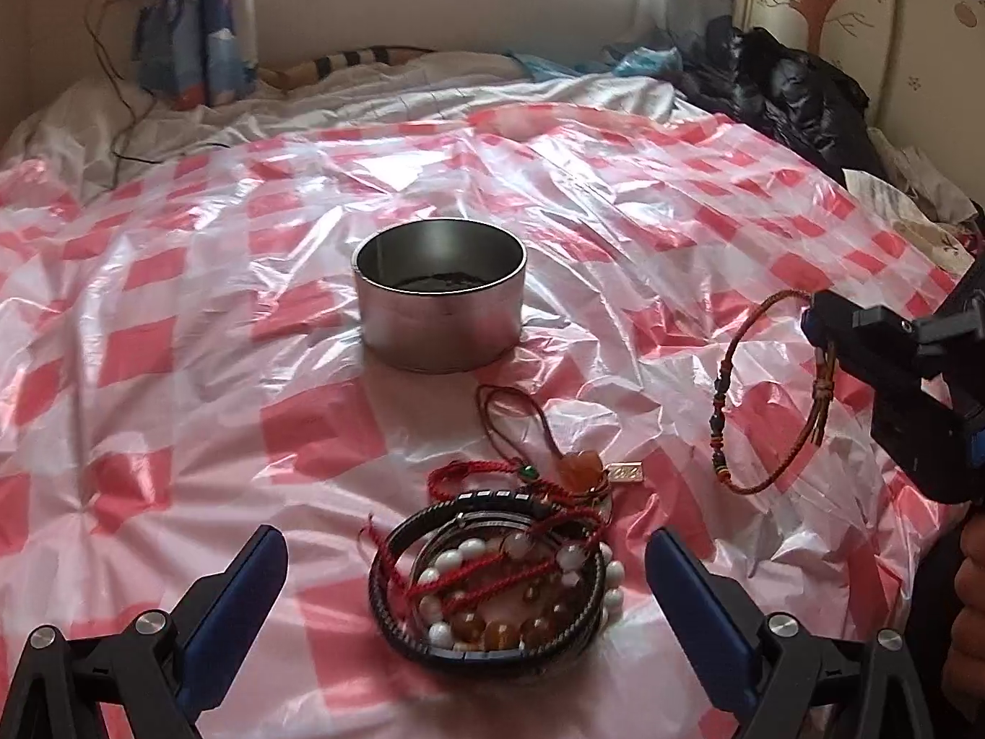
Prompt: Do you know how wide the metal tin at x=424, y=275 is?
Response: 87mm

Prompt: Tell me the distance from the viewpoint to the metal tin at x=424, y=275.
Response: 272mm

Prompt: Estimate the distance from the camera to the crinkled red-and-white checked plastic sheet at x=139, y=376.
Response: 222mm

